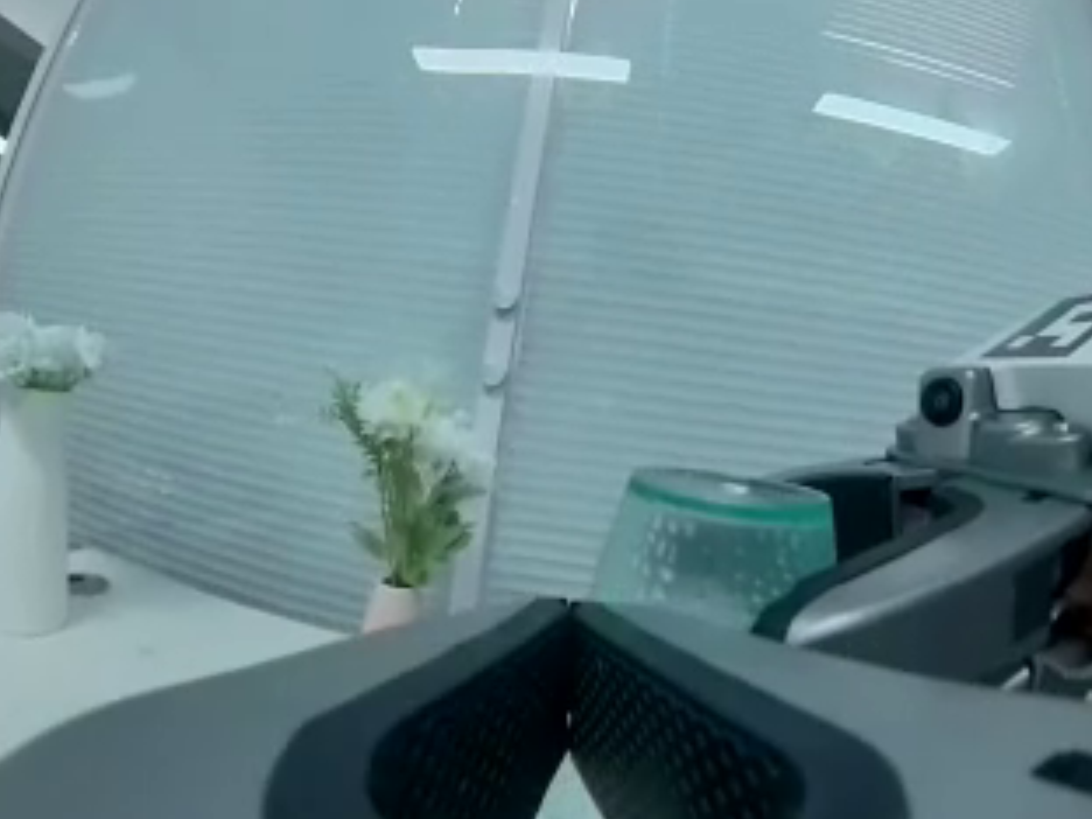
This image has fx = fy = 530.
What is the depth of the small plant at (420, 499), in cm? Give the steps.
True size ≈ 17.2 cm
Endpoints: (393, 384), (437, 572)
Apparent size = √((437 - 393)² + (572 - 384)²) = 193 px
Distance = focal length · true size / apparent size = 530 · 17.2 / 193 = 47.2 cm
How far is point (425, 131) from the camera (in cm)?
70.4
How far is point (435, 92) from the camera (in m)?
0.71
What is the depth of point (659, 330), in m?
0.66
